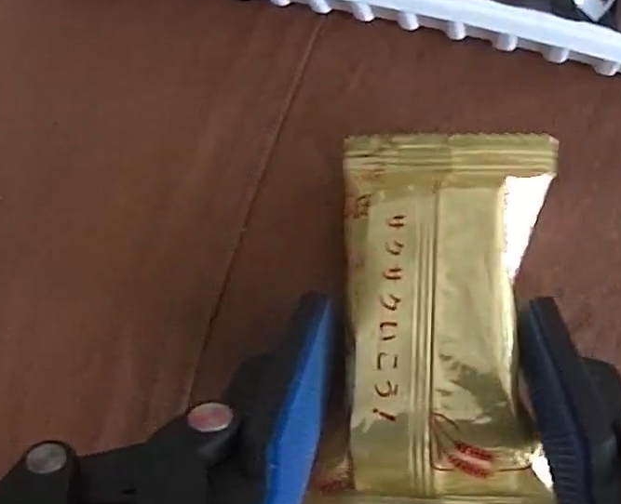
Of the pair the gold packet at (x=439, y=315) and the crowded white tray at (x=425, y=3), the one farther out is the crowded white tray.
Measured from the camera, the point at (x=103, y=444) is 139 millimeters away.
The z-distance from the camera to the point at (x=614, y=46) is 121 millimeters.
Out of the point at (x=58, y=137) and the point at (x=33, y=345), closest to the camera is the point at (x=33, y=345).
From the viewpoint of this photo, the point at (x=532, y=157) is 122 millimeters away.
